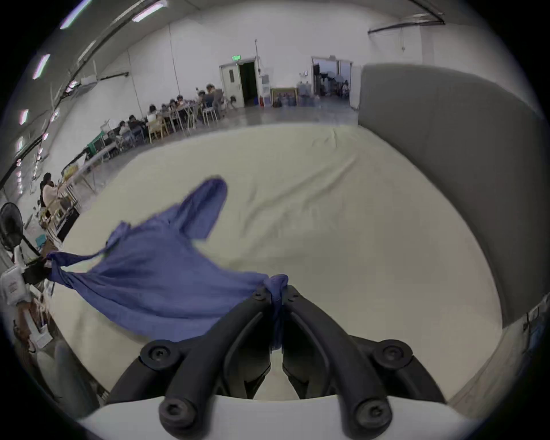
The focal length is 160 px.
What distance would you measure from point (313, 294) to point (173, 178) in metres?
0.674

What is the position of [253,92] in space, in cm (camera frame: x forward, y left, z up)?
(548.9, 87.6, 537.9)

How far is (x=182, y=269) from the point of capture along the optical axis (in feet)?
0.945

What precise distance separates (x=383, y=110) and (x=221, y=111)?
5.561 metres

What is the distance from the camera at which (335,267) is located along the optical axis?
282mm

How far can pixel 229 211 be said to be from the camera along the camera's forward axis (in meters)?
0.413

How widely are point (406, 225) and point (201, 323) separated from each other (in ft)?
1.611

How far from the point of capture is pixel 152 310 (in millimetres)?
222

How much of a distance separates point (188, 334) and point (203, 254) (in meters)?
0.172

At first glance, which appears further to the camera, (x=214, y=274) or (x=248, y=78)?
(x=248, y=78)

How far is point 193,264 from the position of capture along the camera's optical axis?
0.296m

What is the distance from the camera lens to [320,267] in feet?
0.937

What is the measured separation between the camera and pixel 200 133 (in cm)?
333.8

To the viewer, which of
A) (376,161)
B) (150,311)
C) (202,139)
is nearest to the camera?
(150,311)

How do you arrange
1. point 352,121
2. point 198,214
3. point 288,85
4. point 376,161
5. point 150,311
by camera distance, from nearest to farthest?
point 150,311, point 198,214, point 376,161, point 352,121, point 288,85

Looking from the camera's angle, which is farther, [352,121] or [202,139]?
[352,121]

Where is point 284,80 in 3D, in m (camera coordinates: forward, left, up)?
(4.784, -0.371, 5.402)

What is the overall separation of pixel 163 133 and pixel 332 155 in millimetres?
5712

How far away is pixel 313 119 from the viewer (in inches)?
137.27

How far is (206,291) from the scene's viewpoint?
0.236 m

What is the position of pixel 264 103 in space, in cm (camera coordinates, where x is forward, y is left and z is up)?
(534.1, 39.9, 458.5)

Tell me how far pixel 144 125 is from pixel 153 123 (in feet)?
2.177
